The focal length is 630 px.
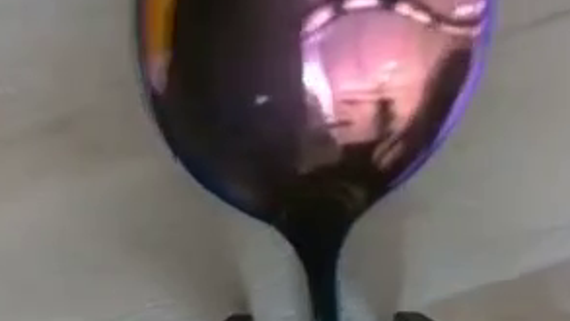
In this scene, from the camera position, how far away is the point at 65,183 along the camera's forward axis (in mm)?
86

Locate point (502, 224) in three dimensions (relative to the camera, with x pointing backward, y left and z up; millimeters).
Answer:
(-99, -34, -10)

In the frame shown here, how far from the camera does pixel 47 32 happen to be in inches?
3.10

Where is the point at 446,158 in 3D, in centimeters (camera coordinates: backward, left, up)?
(-9.3, -2.4, 0.0)

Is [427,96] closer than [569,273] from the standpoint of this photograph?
Yes

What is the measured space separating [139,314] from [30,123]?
0.110 feet

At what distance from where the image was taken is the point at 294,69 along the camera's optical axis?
7.4 centimetres

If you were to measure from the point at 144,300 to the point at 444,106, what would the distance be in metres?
0.053

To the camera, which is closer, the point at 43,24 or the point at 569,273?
the point at 43,24

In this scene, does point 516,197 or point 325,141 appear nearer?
point 325,141

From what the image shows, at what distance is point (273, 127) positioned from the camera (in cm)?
7.6

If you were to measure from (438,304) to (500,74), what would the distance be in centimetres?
3.9

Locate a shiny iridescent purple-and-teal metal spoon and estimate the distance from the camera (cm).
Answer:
(318, 61), 7.4 cm

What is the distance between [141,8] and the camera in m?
0.077

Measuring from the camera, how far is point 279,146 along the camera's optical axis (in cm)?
7.7

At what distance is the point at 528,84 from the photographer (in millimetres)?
90

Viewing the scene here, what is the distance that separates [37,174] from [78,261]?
0.048 ft

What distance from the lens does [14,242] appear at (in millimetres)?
89
